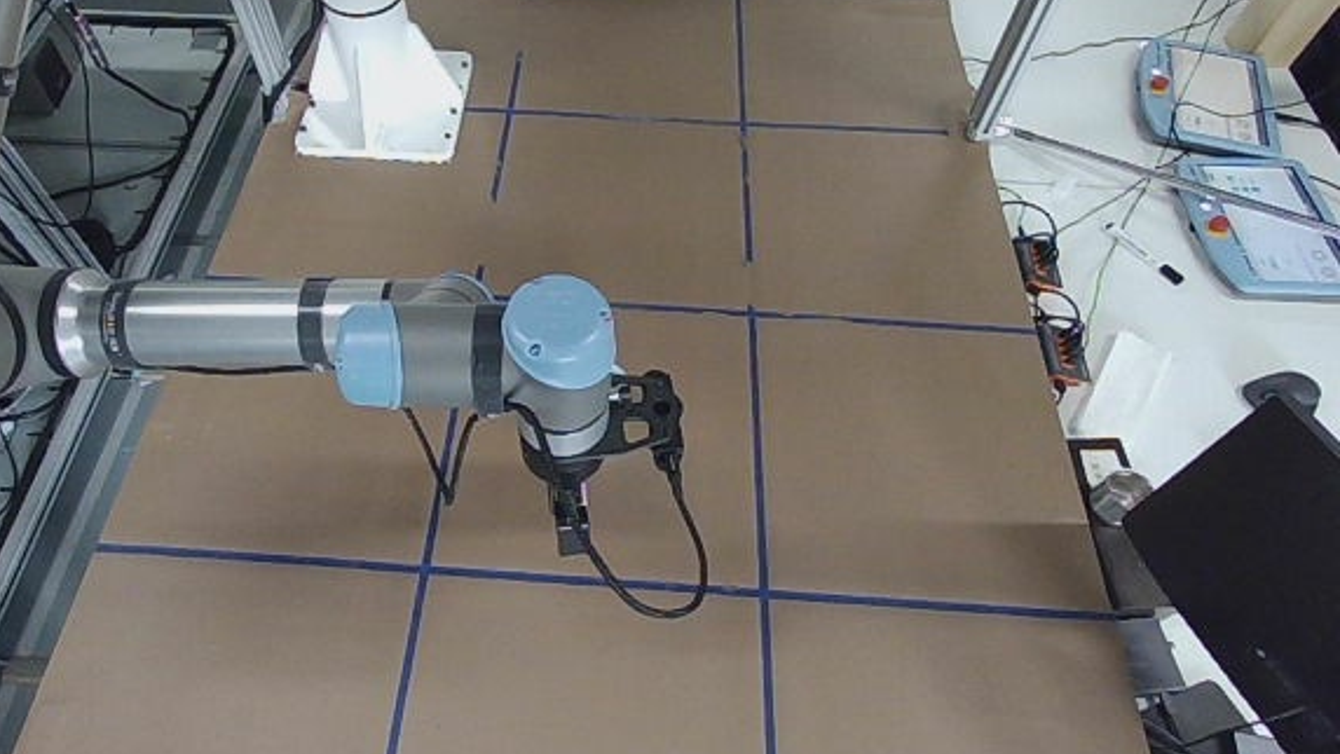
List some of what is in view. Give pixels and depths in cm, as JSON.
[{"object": "black monitor", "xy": [1247, 532], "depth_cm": 82.3}, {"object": "silver metal cylinder", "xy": [1111, 499], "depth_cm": 108.0}]
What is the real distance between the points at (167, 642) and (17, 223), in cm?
115.4
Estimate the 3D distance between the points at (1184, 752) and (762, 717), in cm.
50.2
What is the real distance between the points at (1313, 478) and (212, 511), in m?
1.138
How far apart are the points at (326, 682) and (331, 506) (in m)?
0.208
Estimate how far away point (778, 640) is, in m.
0.977
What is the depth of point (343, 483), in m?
1.086
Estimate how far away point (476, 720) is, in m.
0.929
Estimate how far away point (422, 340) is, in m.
0.593
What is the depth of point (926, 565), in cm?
103.0
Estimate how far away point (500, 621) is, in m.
0.987
